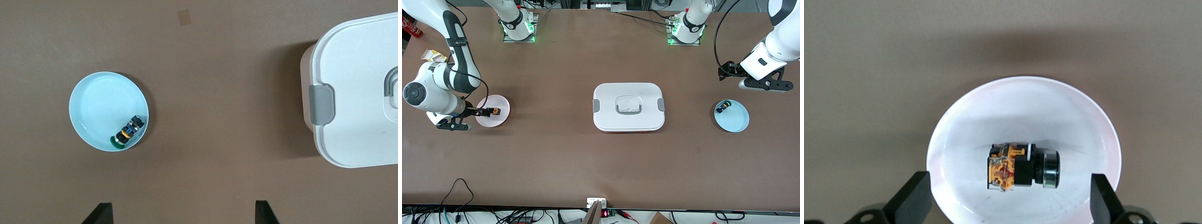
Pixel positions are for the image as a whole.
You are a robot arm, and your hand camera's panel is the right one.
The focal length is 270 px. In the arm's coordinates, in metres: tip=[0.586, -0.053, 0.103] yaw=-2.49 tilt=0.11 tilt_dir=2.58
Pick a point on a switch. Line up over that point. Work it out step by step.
Switch: pixel (1019, 167)
Spot straight below the gripper: (1014, 120)
Error right in the picture ≈ 0.003 m
Error up in the picture ≈ -0.035 m
Picture right, in the arm's axes = (cos(yaw), sin(yaw)) = (cos(-2.49), sin(-2.49)) = (-0.795, -0.606)
Picture up, in the arm's axes = (-sin(yaw), cos(yaw)) = (0.606, -0.795)
Move = error right · picture right + error up · picture up = 0.003 · (-0.795, -0.606) + (-0.035) · (0.606, -0.795) = (-0.024, 0.026) m
Target = tip + move = (0.586, -0.053) + (-0.024, 0.026) = (0.562, -0.027) m
Length of the move = √((-0.024)² + 0.026²) = 0.035 m
Already lined up (within 0.02 m)? 0.035 ≥ 0.02, so no
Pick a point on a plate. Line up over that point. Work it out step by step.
Plate: pixel (1021, 98)
Spot straight below the gripper: (1014, 120)
Error right in the picture ≈ 0.008 m
Error up in the picture ≈ 0.023 m
Picture right, in the arm's axes = (cos(yaw), sin(yaw)) = (cos(-2.49), sin(-2.49)) = (-0.795, -0.606)
Picture up, in the arm's axes = (-sin(yaw), cos(yaw)) = (0.606, -0.795)
Move = error right · picture right + error up · picture up = 0.008 · (-0.795, -0.606) + 0.023 · (0.606, -0.795) = (0.008, -0.023) m
Target = tip + move = (0.586, -0.053) + (0.008, -0.023) = (0.594, -0.076) m
Length of the move = √(0.008² + (-0.023)²) = 0.024 m
Already lined up (within 0.02 m)? 0.024 ≥ 0.02, so no
